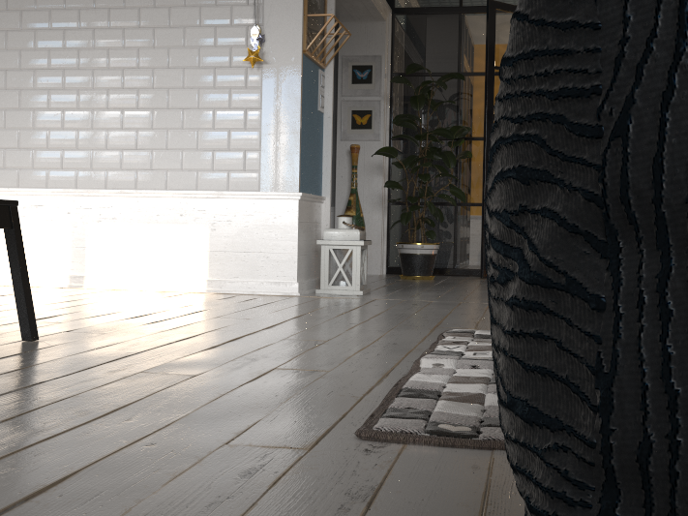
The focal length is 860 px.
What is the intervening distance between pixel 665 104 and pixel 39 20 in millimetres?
5429

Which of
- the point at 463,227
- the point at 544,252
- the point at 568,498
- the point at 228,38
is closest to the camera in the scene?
the point at 568,498

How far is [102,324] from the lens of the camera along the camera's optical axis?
11.0ft

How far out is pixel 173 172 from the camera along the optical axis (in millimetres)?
5093

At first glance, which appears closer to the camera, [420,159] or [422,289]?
[422,289]

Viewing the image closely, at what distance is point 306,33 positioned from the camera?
4952 mm

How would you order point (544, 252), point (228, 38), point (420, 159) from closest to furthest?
point (544, 252)
point (228, 38)
point (420, 159)

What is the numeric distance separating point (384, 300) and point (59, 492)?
353 cm

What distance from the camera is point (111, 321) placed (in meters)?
3.47

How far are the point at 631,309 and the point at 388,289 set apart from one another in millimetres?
5198

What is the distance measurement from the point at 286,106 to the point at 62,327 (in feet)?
7.06

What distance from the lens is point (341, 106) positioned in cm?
758

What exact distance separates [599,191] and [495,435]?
120cm

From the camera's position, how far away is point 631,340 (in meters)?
0.40

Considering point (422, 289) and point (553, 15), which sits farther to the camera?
point (422, 289)

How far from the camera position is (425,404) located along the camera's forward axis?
1.82 m

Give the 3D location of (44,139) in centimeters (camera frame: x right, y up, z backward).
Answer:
(-181, 72, -527)

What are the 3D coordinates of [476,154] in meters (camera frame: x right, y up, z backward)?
(1.17, 0.91, -7.48)

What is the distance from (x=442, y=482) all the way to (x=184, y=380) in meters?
1.02

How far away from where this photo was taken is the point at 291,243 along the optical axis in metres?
4.97

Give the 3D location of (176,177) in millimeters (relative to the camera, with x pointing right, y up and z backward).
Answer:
(-982, 474, -5087)

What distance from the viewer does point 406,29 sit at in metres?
7.59
